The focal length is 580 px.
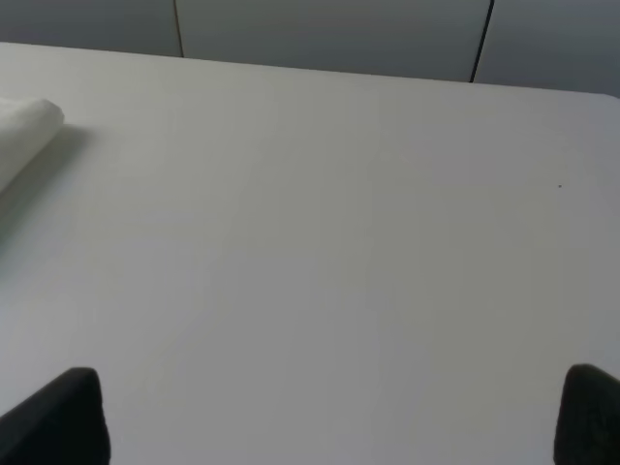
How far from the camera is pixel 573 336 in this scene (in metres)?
0.438

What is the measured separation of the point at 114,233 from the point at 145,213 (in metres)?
0.032

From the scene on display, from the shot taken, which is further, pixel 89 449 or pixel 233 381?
pixel 233 381

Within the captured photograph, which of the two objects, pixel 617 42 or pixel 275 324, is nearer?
pixel 275 324

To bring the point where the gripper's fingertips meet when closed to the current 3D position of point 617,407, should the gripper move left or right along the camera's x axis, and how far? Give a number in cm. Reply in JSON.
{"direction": "right", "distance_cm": 4.7}

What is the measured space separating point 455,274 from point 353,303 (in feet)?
0.296

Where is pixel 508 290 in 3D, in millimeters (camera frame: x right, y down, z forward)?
(159, 42, 465)

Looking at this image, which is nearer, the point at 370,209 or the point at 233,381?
the point at 233,381

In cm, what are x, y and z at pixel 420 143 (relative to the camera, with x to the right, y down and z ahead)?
(11.2, -9.3, 58.1)

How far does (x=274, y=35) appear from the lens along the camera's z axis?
0.765 meters

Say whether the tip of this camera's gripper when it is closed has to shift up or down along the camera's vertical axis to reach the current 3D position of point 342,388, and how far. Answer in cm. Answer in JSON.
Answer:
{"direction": "down", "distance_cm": 7.4}

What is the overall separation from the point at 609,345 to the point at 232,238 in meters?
0.301

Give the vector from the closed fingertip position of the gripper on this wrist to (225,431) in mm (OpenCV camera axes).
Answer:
(-58, 96, 262)

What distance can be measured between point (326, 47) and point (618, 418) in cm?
72.9

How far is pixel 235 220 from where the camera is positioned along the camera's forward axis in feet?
1.652

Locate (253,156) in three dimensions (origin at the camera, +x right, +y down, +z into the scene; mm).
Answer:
(-52, -78, 560)

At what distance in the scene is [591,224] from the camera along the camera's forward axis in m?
0.516

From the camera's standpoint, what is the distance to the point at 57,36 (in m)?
0.798

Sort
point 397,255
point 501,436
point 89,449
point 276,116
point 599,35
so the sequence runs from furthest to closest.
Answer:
point 599,35
point 276,116
point 397,255
point 501,436
point 89,449

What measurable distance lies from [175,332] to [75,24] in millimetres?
544

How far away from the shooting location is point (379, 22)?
74.0 centimetres

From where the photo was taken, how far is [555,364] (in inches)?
16.63

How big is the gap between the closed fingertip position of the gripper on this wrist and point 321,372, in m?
0.299

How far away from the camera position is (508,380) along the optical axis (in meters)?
0.413

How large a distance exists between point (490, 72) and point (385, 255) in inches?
16.15

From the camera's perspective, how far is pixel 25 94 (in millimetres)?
609

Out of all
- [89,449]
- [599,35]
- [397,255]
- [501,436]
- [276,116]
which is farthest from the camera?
[599,35]
